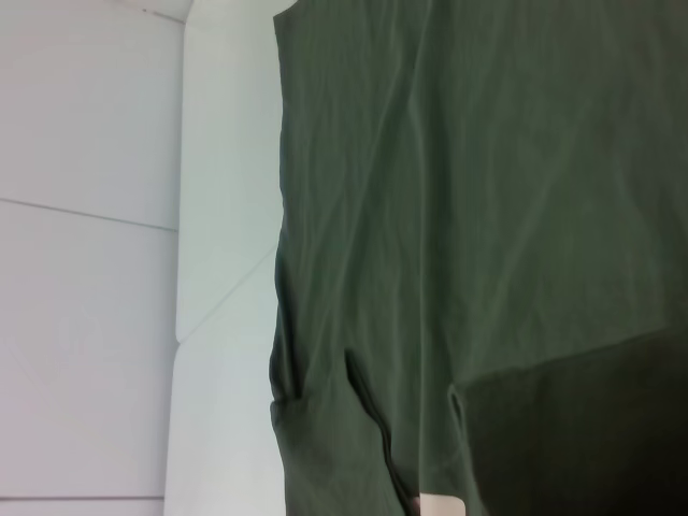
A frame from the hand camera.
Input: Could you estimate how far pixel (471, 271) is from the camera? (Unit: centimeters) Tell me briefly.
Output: The scene depth at pixel (471, 271) is 35.3 centimeters.
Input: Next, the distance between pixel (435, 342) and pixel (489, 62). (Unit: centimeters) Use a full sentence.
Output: Pixel (489, 62) lies at a distance from pixel (435, 342) of about 16.0 centimeters.
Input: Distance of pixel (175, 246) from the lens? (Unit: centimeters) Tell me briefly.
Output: Pixel (175, 246) lies at roughly 100.5 centimeters from the camera.
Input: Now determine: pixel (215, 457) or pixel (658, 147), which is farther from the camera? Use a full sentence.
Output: Of pixel (215, 457) and pixel (658, 147), the one sitting further away is pixel (215, 457).
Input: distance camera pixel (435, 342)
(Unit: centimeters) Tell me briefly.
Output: The camera is separated from pixel (435, 342) by 36.2 centimeters.
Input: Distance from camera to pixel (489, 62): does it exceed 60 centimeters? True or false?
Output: false
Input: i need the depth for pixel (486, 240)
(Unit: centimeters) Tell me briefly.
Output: The image puts pixel (486, 240) at a depth of 34.7 centimeters.
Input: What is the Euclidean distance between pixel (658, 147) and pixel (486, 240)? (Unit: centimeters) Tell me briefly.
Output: The distance of pixel (658, 147) from pixel (486, 240) is about 10.4 centimeters.
